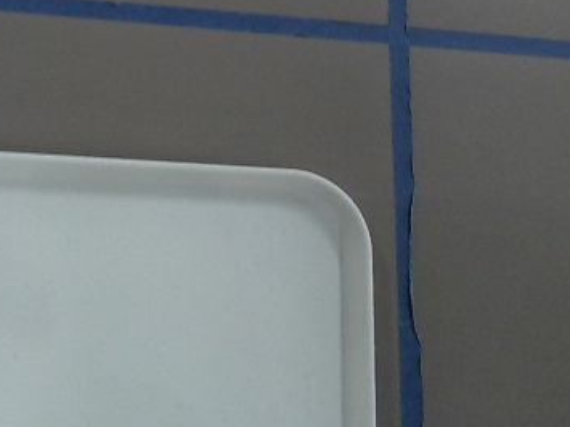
Input: What's the z-distance of the spot at pixel (524, 414) from the camera, in centimetres? Reply in plain English.
Output: Roughly 32.7 cm.
Input: 60 cm — is the spot at pixel (71, 32) closer than that to the camera? Answer yes or no.
Output: yes
Input: How far away from the viewer does the spot at pixel (549, 304) sit, in centimetres? Reply in plain English.
Output: Looks like 34.2 cm.
Input: What's the distance from my viewpoint to the spot at pixel (158, 159), in centimetres? Reply in plain English.
Output: Close to 32.0 cm.
Input: From the camera, how far is the spot at pixel (344, 389), in centimetres? Reply in plain English.
Output: Around 31.2 cm.
Input: What's the spatial distance between the spot at pixel (158, 159) and the spot at pixel (71, 32), in centimetres? Reply in plain English.
Output: Approximately 6.9 cm.
Input: What depth would a depth sensor at the camera report for the spot at pixel (485, 267), in centimetres? Reply in plain English.
Output: That's 33.9 cm.
Input: Find the depth of the spot at pixel (291, 376). [centimetres] Reply in plain English.
Output: It's 30.9 cm away.
